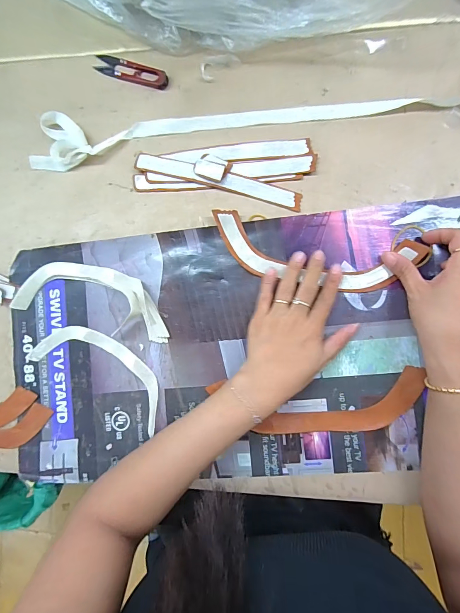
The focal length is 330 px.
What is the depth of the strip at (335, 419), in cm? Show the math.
Edges: (254, 432), (425, 371)
Physical span ≈ 20.1 cm
Apparent span = √((425 − 254)² + (432 − 371)²) = 182 px
Depth = focal length × physical span / apparent span = 330 × 20.1 / 182 = 36.4 cm
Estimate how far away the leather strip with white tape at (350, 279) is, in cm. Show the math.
Edges: (213, 218), (431, 253)
Physical span ≈ 24.7 cm
Apparent span = √((431 − 213)² + (253 − 218)²) = 221 px
Depth = focal length × physical span / apparent span = 330 × 24.7 / 221 = 36.9 cm
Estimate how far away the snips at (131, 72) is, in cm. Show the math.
Edges: (95, 66), (167, 86)
Physical span ≈ 9.2 cm
Apparent span = √((167 − 95)² + (86 − 66)²) = 75 px
Depth = focal length × physical span / apparent span = 330 × 9.2 / 75 = 40.5 cm
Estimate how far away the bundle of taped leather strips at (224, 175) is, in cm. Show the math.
Edges: (136, 157), (302, 197)
Physical span ≈ 20.0 cm
Apparent span = √((302 − 136)² + (197 − 157)²) = 171 px
Depth = focal length × physical span / apparent span = 330 × 20.0 / 171 = 38.6 cm
